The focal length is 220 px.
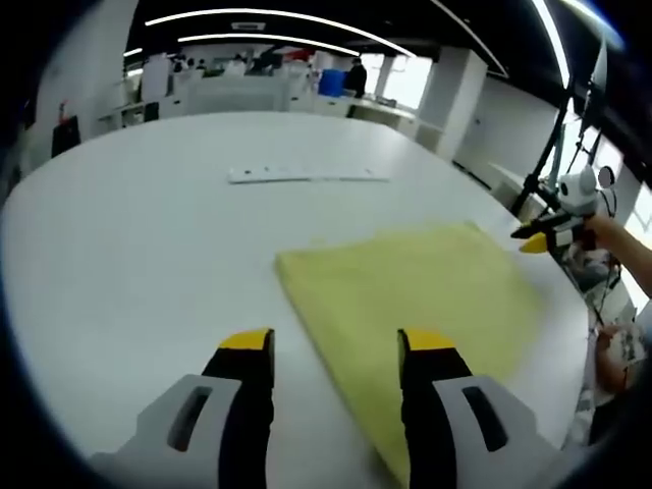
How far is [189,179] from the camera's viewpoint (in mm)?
272

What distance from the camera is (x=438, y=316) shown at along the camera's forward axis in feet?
0.613

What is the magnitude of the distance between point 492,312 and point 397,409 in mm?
173

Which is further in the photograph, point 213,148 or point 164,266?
point 213,148

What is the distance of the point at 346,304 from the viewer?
0.181m

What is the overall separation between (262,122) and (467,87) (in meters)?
4.120

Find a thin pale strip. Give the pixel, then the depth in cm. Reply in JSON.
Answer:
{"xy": [306, 175], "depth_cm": 34.0}

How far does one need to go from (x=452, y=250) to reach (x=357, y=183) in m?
0.189

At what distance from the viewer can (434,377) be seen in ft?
0.210

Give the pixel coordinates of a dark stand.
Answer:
[540,168]

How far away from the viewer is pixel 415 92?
386.3cm

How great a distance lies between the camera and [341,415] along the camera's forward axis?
0.377ft

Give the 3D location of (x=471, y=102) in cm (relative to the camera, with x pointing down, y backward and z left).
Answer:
(-264.2, -286.5, -259.6)

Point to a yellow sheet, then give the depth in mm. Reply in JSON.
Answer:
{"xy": [408, 285], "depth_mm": 209}

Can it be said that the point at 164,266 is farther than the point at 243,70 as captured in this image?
No

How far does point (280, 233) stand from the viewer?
23.1cm

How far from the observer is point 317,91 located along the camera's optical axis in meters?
2.082

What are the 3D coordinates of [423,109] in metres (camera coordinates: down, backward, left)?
(-2.632, -3.481, -1.769)

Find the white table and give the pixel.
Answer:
(132, 234)

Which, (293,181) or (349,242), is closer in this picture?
(349,242)

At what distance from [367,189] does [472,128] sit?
4.778 metres
